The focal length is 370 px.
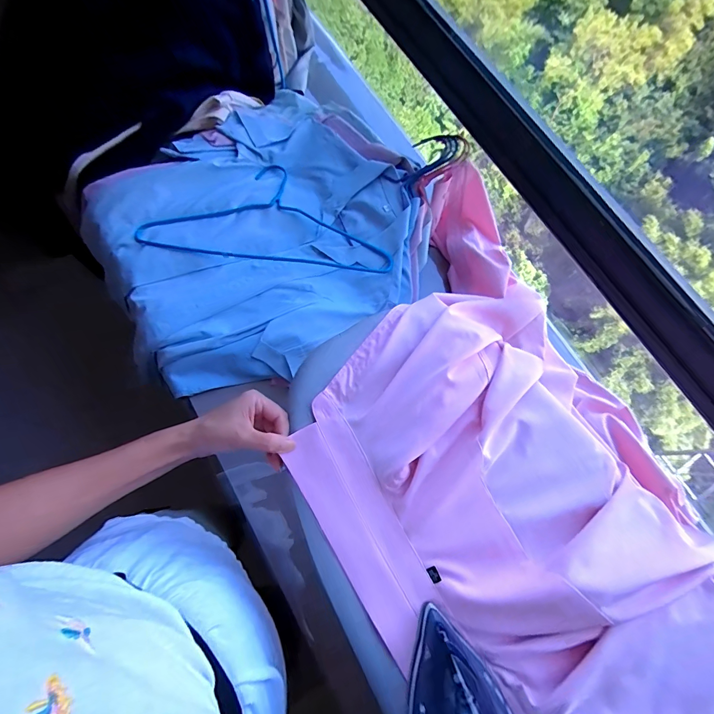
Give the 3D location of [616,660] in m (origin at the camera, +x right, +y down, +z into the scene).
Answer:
(0.241, 0.281, 0.339)

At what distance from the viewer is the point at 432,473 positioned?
38.5 cm

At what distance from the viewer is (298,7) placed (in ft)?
2.373

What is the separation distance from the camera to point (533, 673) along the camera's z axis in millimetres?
345

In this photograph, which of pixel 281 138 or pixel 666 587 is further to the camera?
pixel 281 138

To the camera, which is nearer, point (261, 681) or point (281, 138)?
point (261, 681)

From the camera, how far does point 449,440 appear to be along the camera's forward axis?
15.52 inches

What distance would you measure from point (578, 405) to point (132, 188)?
0.821m

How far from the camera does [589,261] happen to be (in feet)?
2.375

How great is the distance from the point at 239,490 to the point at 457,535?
33.1cm

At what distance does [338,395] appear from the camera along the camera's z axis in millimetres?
414

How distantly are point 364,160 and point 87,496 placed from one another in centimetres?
63.3

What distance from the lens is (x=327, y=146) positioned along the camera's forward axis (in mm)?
674

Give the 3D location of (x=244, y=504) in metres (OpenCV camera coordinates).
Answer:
(-0.170, 0.224, 0.554)

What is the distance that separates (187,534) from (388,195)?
1.924 feet

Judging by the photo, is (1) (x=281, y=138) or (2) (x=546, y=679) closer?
(2) (x=546, y=679)

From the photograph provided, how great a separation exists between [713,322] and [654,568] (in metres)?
0.471

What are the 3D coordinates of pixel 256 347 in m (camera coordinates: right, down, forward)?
(-0.153, -0.014, 0.558)

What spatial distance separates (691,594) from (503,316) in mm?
369

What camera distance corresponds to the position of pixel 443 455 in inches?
15.37

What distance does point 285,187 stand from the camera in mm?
654
